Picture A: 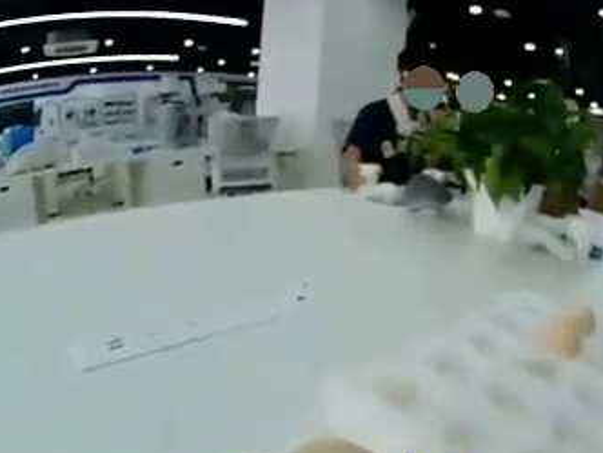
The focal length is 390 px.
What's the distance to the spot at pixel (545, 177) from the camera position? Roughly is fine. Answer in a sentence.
The picture puts the spot at pixel (545, 177) at a depth of 0.58 m.
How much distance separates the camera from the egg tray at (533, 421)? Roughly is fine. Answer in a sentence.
The depth of the egg tray at (533, 421) is 0.18 m.
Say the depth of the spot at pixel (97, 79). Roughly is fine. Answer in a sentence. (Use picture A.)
The camera is separated from the spot at pixel (97, 79) by 5.63 m.
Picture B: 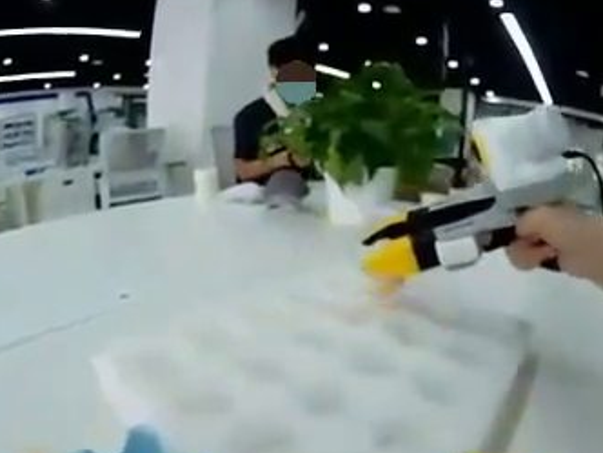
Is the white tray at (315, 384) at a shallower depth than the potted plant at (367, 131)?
Yes.
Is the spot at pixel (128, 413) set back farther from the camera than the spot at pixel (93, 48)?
No.
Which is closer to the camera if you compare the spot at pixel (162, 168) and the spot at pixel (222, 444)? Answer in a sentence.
Measured from the camera, the closer of the spot at pixel (162, 168) and the spot at pixel (222, 444) is the spot at pixel (222, 444).
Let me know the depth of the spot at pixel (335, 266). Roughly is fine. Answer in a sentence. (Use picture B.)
By my estimate, the spot at pixel (335, 266) is 0.53 m from the camera.
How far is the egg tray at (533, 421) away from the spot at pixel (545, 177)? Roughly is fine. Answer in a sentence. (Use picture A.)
In the real scene, the egg tray at (533, 421) and the spot at pixel (545, 177) are separated by 0.54 m, point to point.
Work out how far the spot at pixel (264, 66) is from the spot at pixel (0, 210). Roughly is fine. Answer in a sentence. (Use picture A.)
The spot at pixel (264, 66) and the spot at pixel (0, 210) are 2.75 m apart.
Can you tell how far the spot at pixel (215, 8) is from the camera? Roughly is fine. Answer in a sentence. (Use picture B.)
Seen from the camera, the spot at pixel (215, 8) lies at a depth of 2.90 m.
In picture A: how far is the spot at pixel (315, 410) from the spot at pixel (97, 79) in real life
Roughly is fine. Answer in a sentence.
The actual distance between the spot at pixel (97, 79) and the spot at pixel (315, 410) is close to 6.99 m.
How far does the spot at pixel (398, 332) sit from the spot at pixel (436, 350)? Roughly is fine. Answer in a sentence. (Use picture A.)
The spot at pixel (436, 350) and the spot at pixel (398, 332) sit about 0.09 m from each other.
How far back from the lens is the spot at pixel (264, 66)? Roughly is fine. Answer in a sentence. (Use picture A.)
Measured from the camera, the spot at pixel (264, 66) is 3.67 m away.
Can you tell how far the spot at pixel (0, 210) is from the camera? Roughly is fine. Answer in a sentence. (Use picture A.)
Along the camera's viewing axis, the spot at pixel (0, 210) is 1.79 m out.
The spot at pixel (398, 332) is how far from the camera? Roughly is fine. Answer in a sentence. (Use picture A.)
By my estimate, the spot at pixel (398, 332) is 0.35 m from the camera.
